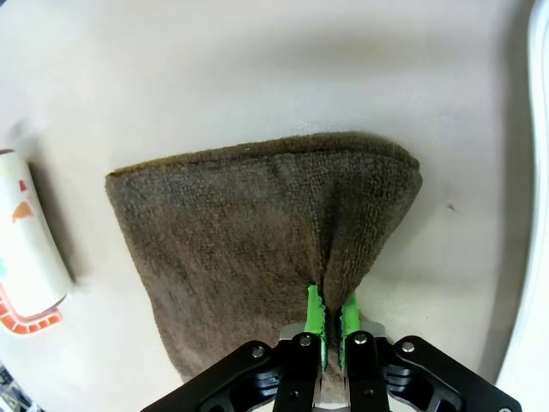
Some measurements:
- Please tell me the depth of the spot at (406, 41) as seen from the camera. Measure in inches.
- The spot at (406, 41) sits about 4.2in away.
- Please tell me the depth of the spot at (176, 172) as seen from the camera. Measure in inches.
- The spot at (176, 172) sits about 5.7in away.
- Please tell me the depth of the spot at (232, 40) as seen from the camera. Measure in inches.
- The spot at (232, 40) sits about 4.8in away.
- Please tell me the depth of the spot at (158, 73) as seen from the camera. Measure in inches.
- The spot at (158, 73) sits about 5.3in away.
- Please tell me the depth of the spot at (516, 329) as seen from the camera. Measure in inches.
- The spot at (516, 329) sits about 5.4in away.
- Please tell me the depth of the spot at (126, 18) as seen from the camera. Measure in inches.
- The spot at (126, 18) sits about 5.0in away.
